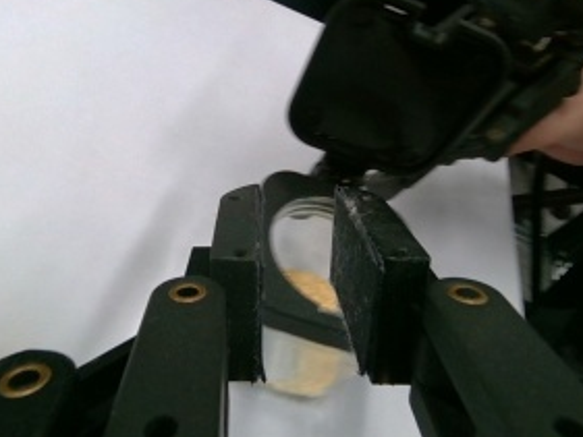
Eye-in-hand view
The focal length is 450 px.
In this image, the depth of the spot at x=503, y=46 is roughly 17 centimetres.
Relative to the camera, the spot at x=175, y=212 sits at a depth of 27 centimetres.
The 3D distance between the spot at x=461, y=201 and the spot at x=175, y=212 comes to 23 centimetres.
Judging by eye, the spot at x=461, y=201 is 37 centimetres from the camera.
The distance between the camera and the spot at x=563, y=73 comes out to 23 centimetres.
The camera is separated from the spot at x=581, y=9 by 20 centimetres.
